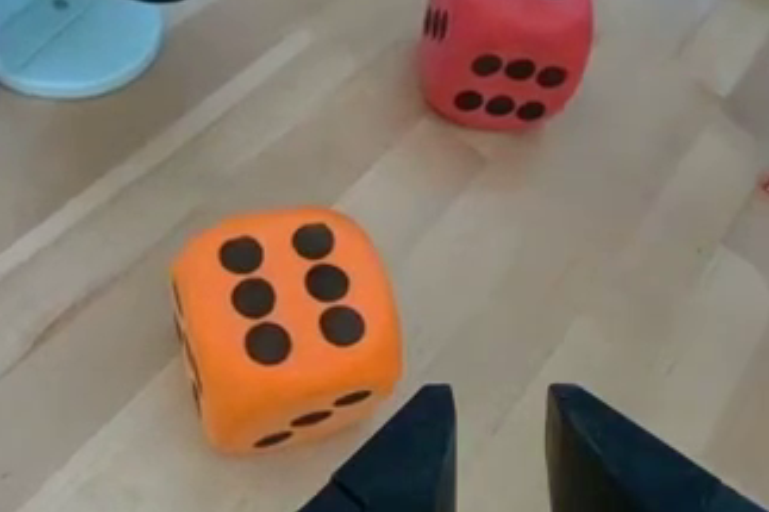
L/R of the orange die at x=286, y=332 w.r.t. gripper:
Left.
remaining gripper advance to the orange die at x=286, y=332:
0.19 m.
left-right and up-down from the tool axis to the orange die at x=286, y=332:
Left: 0.06 m / down: 0.07 m.
